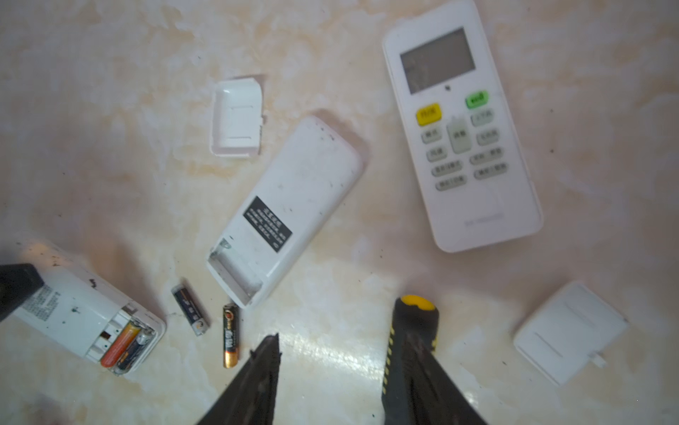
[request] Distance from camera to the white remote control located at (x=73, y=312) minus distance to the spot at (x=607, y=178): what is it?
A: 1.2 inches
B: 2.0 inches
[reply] B: 2.0 inches
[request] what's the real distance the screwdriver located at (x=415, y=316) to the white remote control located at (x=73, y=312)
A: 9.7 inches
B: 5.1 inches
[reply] A: 9.7 inches
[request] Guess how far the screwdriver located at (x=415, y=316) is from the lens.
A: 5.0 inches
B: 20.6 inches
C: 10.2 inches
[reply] A: 5.0 inches
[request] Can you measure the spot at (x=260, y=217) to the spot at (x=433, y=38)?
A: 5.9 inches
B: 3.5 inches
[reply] A: 5.9 inches
